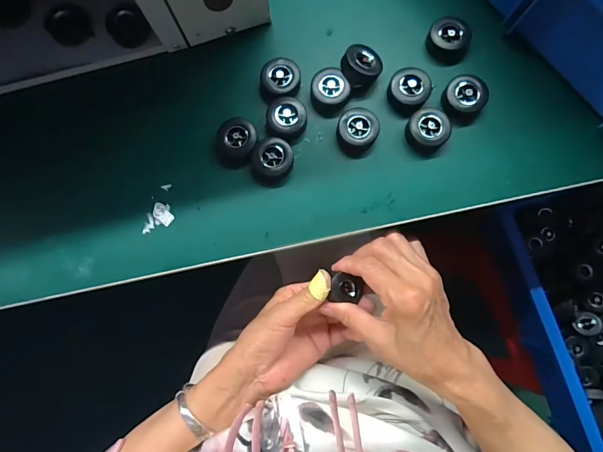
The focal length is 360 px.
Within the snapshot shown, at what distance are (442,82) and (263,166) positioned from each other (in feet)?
0.625

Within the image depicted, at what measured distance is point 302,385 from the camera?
371 millimetres

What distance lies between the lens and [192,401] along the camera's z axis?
1.128 ft

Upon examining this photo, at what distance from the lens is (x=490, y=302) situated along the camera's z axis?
0.664 metres

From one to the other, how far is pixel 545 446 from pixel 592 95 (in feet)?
1.023

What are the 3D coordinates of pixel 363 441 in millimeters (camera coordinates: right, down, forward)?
(48, 169, 289)

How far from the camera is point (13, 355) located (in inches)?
45.13

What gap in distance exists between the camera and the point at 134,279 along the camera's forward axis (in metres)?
0.321

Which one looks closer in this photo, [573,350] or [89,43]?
[89,43]

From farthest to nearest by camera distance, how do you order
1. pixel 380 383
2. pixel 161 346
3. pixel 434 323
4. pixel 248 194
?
pixel 161 346
pixel 380 383
pixel 248 194
pixel 434 323

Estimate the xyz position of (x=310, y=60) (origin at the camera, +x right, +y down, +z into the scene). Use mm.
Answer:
(8, -163, 349)

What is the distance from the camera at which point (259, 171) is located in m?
0.331

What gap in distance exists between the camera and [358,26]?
0.354 metres

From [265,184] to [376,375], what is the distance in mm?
244

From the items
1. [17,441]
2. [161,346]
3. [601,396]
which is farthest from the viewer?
[161,346]

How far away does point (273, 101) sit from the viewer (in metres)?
0.335

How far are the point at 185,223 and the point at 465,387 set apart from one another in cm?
28.2

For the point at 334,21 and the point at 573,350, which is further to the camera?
the point at 573,350

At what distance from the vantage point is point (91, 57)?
0.350 m

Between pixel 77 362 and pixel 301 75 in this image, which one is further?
pixel 77 362

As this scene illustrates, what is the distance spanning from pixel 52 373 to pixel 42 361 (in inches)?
2.90

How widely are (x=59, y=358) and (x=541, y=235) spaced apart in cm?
150.1

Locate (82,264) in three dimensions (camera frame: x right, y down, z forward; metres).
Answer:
(-0.204, 0.036, 0.328)
